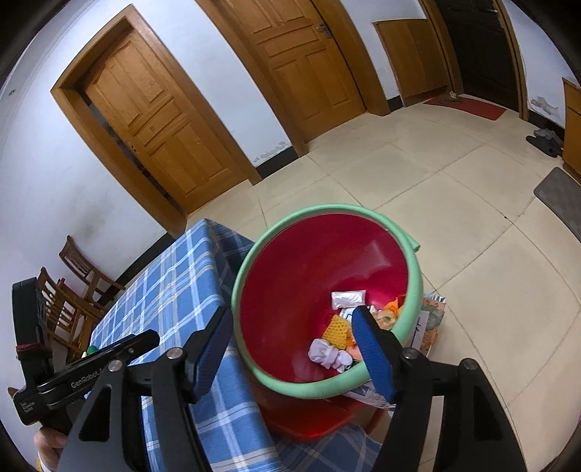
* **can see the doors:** yes
